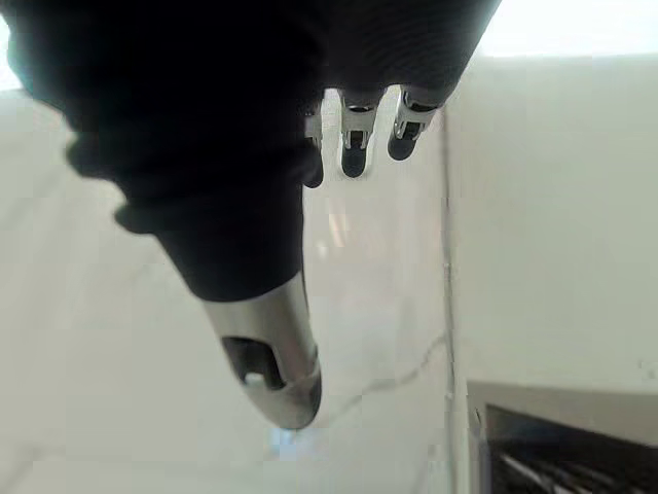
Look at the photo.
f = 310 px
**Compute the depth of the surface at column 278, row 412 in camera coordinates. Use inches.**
Around 3.2 inches.

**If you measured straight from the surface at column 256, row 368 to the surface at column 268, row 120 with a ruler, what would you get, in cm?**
Around 5.3 centimetres.

